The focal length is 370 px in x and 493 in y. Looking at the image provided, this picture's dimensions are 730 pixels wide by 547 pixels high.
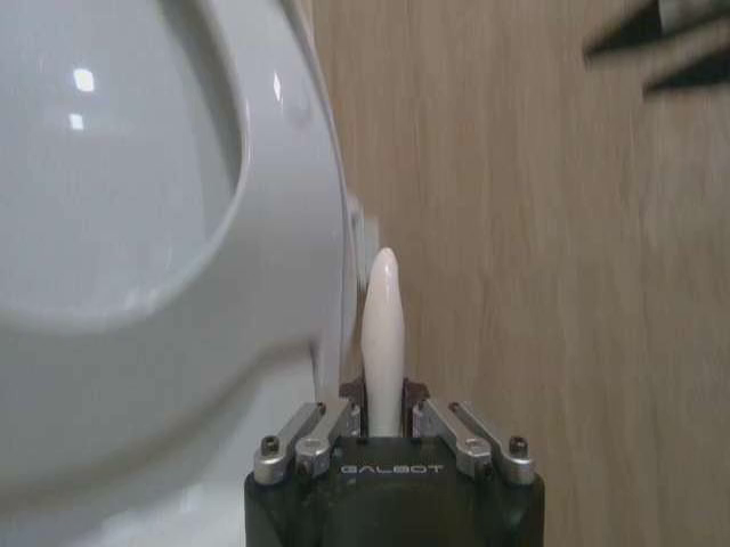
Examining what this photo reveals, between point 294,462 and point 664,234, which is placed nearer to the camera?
point 294,462

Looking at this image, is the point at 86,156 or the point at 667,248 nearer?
the point at 86,156

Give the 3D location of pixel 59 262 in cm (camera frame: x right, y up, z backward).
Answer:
(-19.8, 0.7, -24.0)

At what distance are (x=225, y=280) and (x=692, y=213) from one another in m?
0.469

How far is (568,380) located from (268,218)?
419 millimetres

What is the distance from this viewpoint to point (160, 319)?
0.731 ft

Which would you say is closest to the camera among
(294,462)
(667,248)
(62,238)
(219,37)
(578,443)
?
(294,462)

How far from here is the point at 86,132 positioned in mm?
268

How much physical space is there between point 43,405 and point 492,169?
1.740 ft

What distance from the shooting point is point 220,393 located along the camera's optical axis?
0.864ft

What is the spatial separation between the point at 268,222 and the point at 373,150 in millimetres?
481

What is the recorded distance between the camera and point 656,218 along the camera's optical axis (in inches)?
16.17

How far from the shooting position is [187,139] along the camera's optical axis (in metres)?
0.312

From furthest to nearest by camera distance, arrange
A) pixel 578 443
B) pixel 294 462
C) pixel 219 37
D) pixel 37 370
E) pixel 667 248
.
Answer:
pixel 578 443 → pixel 667 248 → pixel 219 37 → pixel 37 370 → pixel 294 462

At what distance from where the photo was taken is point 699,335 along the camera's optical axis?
0.387 metres

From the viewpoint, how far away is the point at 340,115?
30.74 inches

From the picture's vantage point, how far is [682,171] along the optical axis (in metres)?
0.394

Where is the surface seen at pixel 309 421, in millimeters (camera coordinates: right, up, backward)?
(-22, -42, -144)

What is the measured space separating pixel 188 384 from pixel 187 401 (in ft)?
0.033

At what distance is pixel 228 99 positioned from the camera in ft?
1.019

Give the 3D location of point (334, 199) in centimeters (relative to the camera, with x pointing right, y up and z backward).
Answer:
(-2.7, 5.0, -31.6)

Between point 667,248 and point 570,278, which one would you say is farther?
point 570,278

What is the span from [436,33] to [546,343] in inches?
16.13
